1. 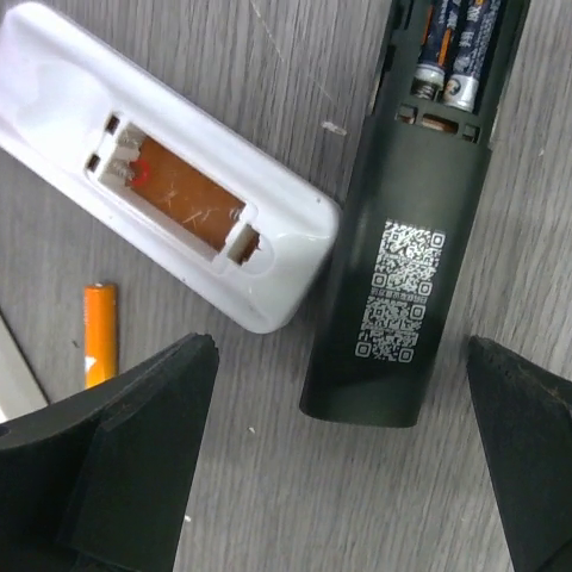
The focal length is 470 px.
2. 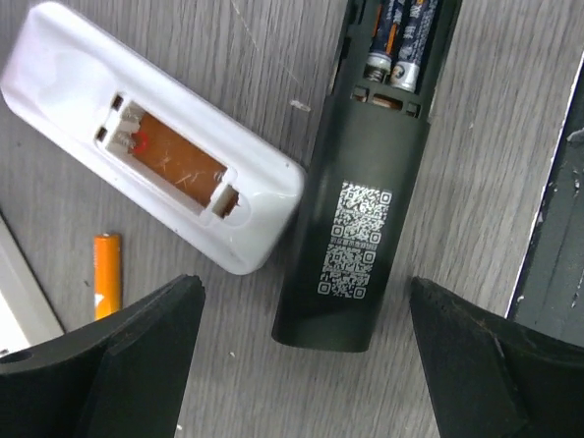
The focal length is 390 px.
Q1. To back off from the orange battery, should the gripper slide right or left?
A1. right

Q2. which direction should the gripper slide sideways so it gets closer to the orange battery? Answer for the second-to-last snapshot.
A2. left

